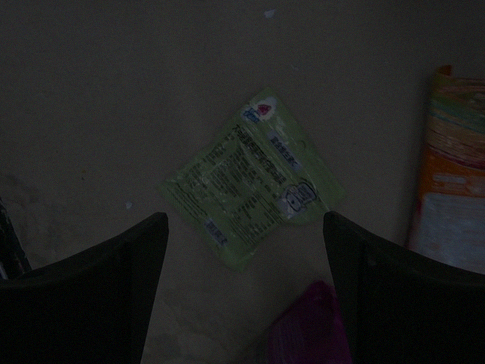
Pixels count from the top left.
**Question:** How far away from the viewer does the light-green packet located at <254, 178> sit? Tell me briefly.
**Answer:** The light-green packet located at <254, 178> has a depth from the camera of 20.0 cm.

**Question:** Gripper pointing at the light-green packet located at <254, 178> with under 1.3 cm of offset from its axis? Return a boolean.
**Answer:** false

